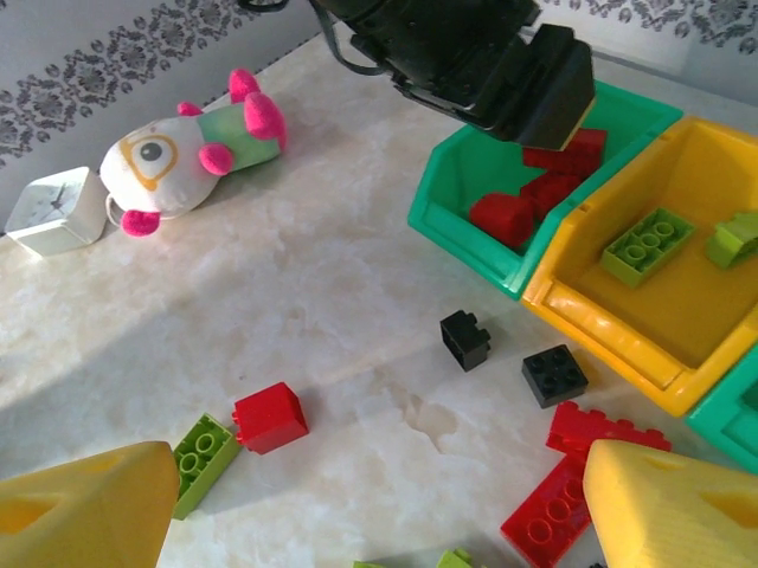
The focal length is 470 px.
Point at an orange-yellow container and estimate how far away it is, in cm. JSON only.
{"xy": [672, 334], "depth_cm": 32.3}
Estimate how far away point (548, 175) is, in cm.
40.1
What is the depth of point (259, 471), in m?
0.329
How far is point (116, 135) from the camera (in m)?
0.631
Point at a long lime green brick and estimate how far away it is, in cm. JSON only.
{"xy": [654, 241], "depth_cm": 34.8}
